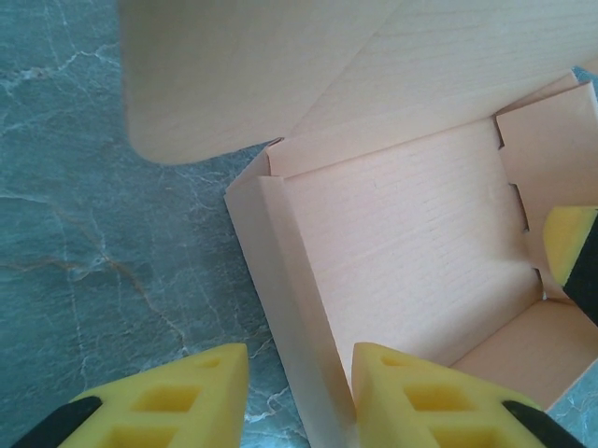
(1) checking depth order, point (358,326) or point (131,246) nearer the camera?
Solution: point (131,246)
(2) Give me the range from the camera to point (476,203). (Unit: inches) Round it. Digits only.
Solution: 7
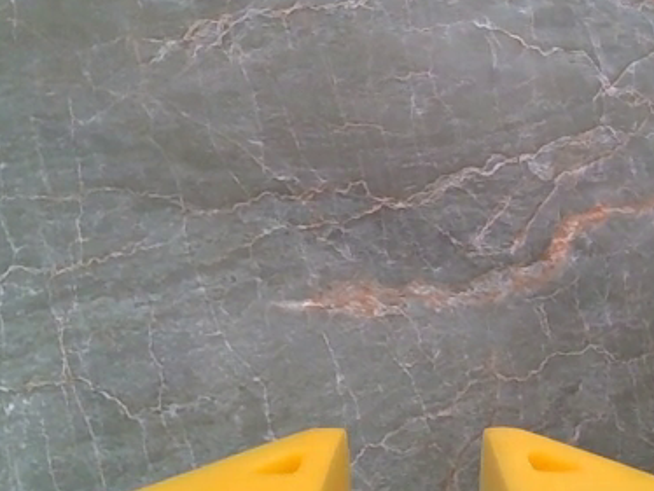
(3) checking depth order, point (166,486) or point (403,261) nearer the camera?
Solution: point (166,486)
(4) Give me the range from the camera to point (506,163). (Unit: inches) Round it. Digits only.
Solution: 9
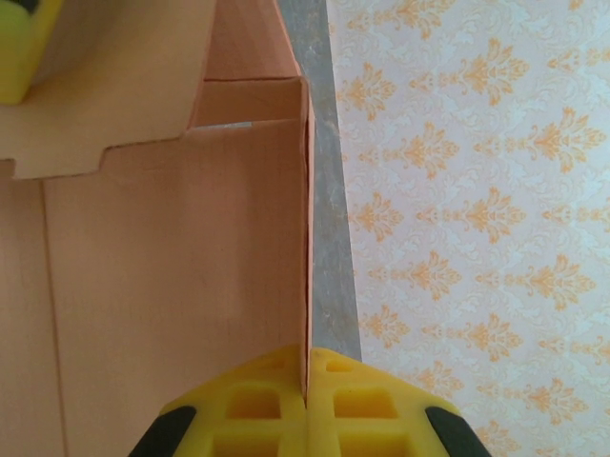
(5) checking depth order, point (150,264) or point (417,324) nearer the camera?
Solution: point (150,264)
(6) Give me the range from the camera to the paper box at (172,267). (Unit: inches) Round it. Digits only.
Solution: 4
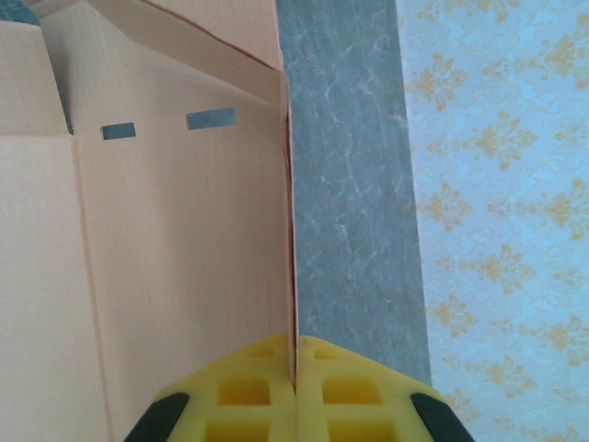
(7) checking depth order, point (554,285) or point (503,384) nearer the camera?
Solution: point (554,285)
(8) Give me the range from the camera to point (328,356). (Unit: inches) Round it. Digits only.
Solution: 3
